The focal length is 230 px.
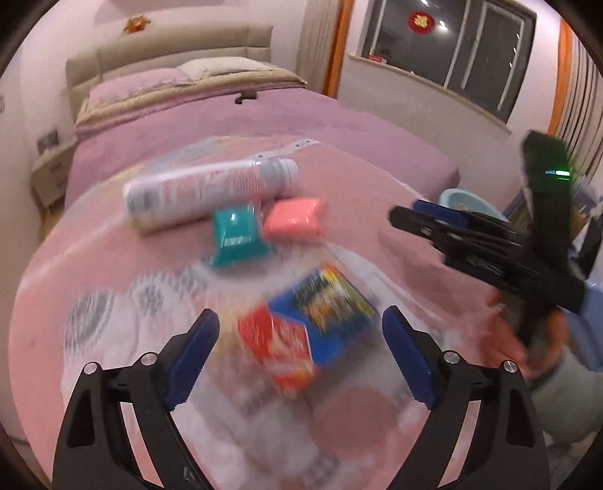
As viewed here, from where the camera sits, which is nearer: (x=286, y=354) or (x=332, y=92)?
(x=286, y=354)

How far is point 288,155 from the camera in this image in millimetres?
286

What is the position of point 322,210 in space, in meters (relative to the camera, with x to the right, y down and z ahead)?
(0.018, -0.035, 0.202)

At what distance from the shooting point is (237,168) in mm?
191

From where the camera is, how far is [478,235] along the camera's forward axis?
10.7cm

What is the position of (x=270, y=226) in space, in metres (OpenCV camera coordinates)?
(-0.025, -0.019, 0.188)

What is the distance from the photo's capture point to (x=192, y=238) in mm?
186

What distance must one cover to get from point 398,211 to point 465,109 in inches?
75.39

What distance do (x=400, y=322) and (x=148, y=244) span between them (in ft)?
0.657

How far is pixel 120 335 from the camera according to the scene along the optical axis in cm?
12.2

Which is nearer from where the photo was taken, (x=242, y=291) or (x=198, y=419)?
(x=198, y=419)

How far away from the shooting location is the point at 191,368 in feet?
0.242

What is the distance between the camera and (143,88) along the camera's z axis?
33.77 inches

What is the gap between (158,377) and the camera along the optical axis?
5.8 cm

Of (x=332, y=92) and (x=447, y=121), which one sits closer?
(x=447, y=121)

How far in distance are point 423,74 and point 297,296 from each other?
223.4 cm

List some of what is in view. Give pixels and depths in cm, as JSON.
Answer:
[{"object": "box", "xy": [305, 323], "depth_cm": 12.9}, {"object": "can", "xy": [207, 192], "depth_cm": 17.9}]

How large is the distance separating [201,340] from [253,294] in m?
0.080
